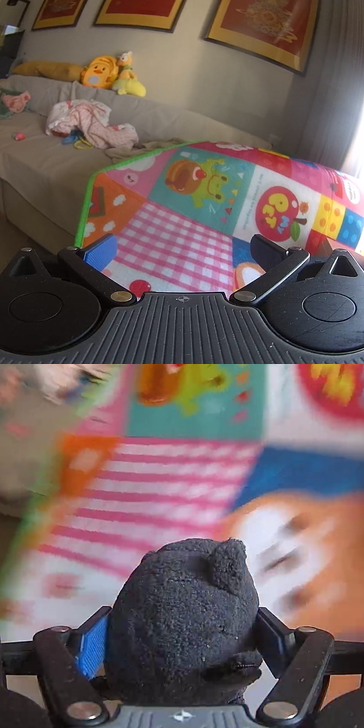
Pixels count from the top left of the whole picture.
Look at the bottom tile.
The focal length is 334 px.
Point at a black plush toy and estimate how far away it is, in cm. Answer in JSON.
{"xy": [184, 617], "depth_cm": 11.0}
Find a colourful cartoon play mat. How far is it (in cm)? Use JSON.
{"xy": [311, 420], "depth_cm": 31.2}
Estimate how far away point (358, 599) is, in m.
0.196
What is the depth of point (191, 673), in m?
0.103
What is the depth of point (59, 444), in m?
0.483
